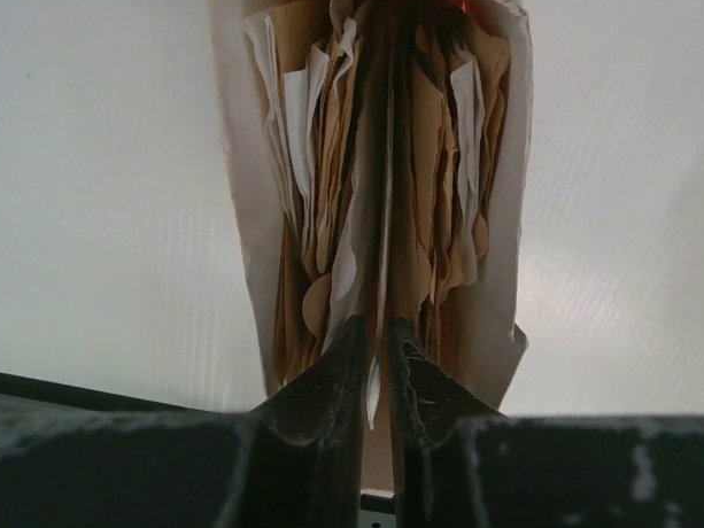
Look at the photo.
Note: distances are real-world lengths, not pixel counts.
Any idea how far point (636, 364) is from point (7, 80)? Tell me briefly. The distance separating point (636, 364) and point (7, 80) is roughly 34.8 cm.
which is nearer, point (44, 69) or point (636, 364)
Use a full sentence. Between point (44, 69) and point (636, 364), the lens is nearest to point (44, 69).
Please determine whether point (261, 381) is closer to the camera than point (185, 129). nope
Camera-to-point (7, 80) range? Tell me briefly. The distance from the camera to point (7, 80) is 22.2 cm.
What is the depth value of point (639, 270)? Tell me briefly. Point (639, 270) lies at roughly 24.7 cm from the camera.
